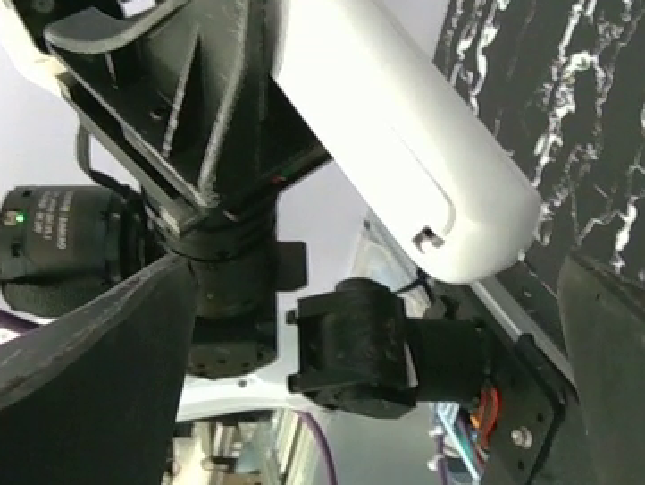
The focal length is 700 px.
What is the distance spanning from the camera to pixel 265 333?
0.36m

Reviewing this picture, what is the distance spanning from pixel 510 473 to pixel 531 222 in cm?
37.2

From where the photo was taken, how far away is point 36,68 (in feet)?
0.97

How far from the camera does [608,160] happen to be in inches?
16.96

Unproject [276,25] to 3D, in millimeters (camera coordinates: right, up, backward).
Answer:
(-12, 58, -187)

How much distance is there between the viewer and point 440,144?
168mm

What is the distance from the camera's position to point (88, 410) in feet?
0.33

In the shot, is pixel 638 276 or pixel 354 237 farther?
pixel 354 237

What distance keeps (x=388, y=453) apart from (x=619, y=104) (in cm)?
42.4

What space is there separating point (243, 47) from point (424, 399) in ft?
1.25

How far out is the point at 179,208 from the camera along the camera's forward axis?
238 mm

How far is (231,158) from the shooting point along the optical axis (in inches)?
8.51

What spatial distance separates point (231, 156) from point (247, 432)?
1214mm

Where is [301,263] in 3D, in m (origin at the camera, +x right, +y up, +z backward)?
(-0.011, -0.011, -0.395)

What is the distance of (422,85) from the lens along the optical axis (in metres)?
0.17

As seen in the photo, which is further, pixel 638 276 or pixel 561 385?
pixel 561 385

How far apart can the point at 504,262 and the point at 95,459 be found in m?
0.11

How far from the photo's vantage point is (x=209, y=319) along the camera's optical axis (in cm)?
35.3

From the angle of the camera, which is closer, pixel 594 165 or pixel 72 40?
pixel 72 40

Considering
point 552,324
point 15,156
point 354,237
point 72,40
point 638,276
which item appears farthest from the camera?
point 354,237

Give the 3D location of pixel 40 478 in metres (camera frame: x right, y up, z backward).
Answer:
(-0.033, -0.028, -0.088)

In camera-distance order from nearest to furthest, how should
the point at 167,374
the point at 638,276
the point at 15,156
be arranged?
the point at 167,374, the point at 638,276, the point at 15,156
